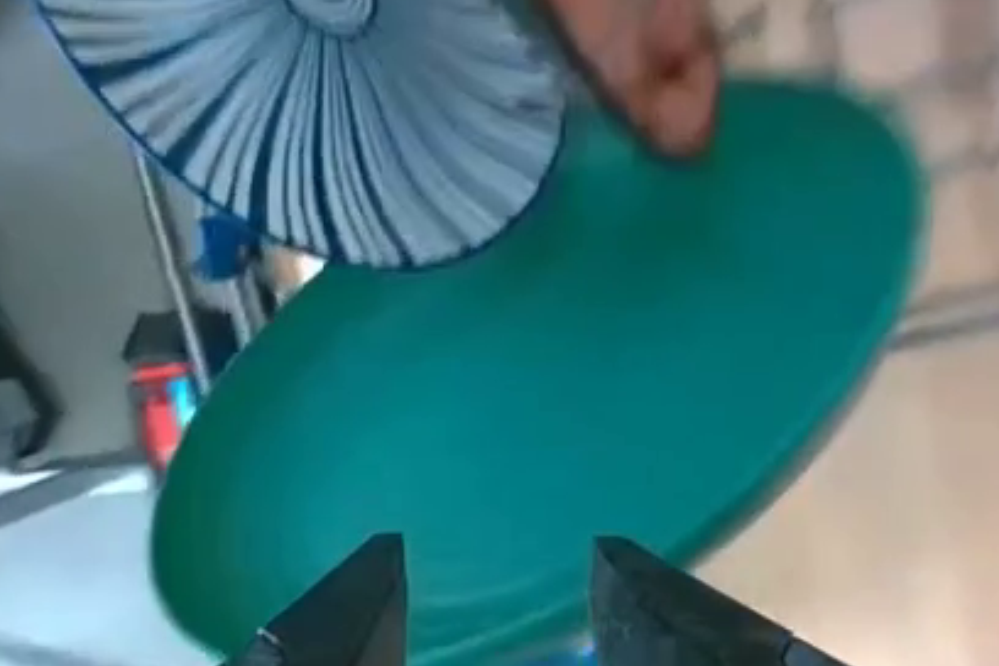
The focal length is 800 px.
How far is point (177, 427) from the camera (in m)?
1.28
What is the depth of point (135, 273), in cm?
182.6
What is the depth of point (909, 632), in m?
0.33
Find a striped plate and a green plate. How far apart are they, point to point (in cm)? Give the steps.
Striped plate: pixel (341, 101), depth ≈ 25.4 cm
Green plate: pixel (571, 388), depth ≈ 23.4 cm
Difference in the image plane ≈ 11.6 cm
Depth difference = 25.4 − 23.4 = 2.0 cm
Straight-line distance = √(difference in the image plane² + depth difference²) = √(11.6² + 2.0²) = 11.8 cm
